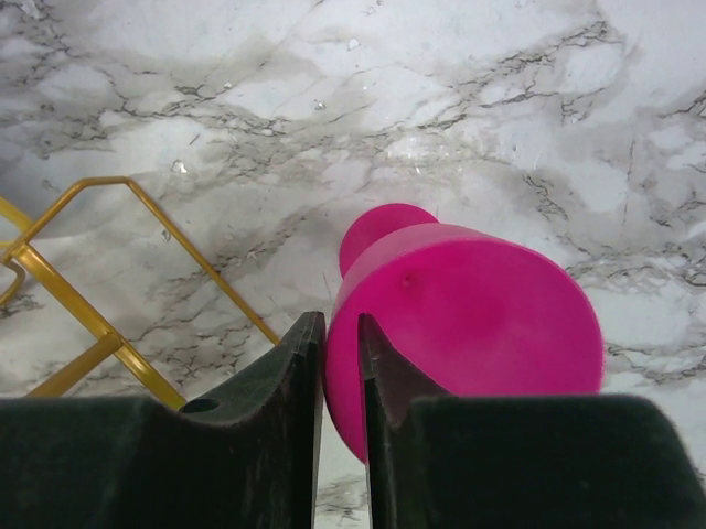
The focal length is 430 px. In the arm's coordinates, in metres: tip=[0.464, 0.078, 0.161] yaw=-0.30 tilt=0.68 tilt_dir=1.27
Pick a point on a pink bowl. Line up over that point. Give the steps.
Pink bowl: pixel (477, 309)
Going straight down, the gripper lands at: (348, 259)
Offset right in the image ≈ 0.045 m
Offset up in the image ≈ 0.008 m, after correcting for the viewing angle (in raw pixels, the point is below the landing spot)
Image right, in the arm's axes = (cos(yaw), sin(yaw)) = (cos(-0.30), sin(-0.30)) = (0.955, -0.296)
Image up, in the arm's axes = (-sin(yaw), cos(yaw)) = (0.296, 0.955)
Move = offset right × image right + offset up × image up = 0.045 × (0.955, -0.296) + 0.008 × (0.296, 0.955) = (0.045, -0.006) m
New position = tip + move = (0.464, 0.078) + (0.045, -0.006) = (0.509, 0.072) m
Length of the move = √(0.045² + (-0.006)²) = 0.045 m
Already lined up (within 0.02 m)? 0.045 ≥ 0.02, so no
